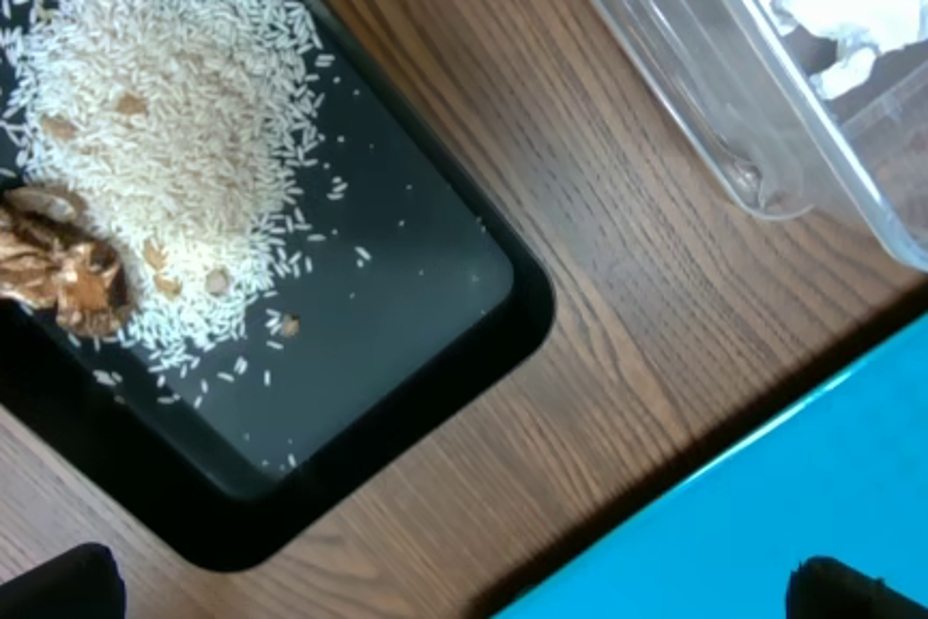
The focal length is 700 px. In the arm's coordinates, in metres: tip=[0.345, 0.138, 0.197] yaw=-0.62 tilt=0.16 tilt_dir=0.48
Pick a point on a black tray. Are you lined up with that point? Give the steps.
Black tray: at (424, 323)
Where the gripper would land: (422, 267)
Offset right in the image ≈ 0.000 m
Offset up in the image ≈ -0.024 m
Image right, in the arm's axes = (cos(yaw), sin(yaw)) = (cos(-0.62), sin(-0.62)) = (0.814, -0.581)
Image up, in the arm's axes = (-sin(yaw), cos(yaw)) = (0.581, 0.814)
Move = offset right * image right + offset up * image up = 0.000 * (0.814, -0.581) + (-0.024) * (0.581, 0.814) = (-0.014, -0.020) m
Target = tip + move = (0.345, 0.138) + (-0.014, -0.020) = (0.331, 0.118) m
Distance to move = sqrt((-0.014)^2 + (-0.020)^2) = 0.024 m
Lined up (within 0.02 m)? 0.024 >= 0.02, so no
